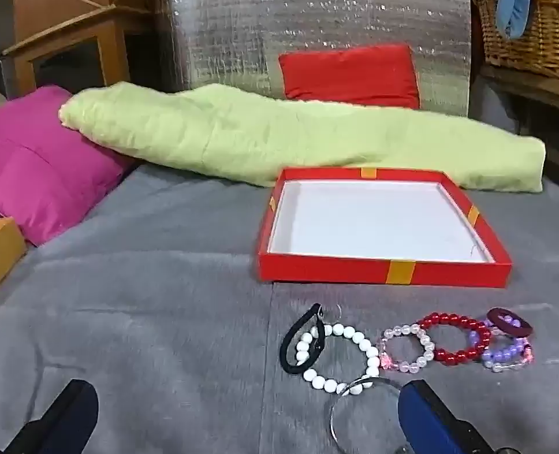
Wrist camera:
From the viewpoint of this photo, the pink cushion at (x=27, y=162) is 48 centimeters away.
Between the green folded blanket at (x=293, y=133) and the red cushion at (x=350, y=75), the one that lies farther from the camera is the red cushion.
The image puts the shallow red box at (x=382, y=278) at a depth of 33 centimeters.
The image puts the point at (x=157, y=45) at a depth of 104 centimeters.
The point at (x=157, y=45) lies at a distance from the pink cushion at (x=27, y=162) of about 75 centimeters.
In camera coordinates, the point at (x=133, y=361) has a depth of 25 centimeters.
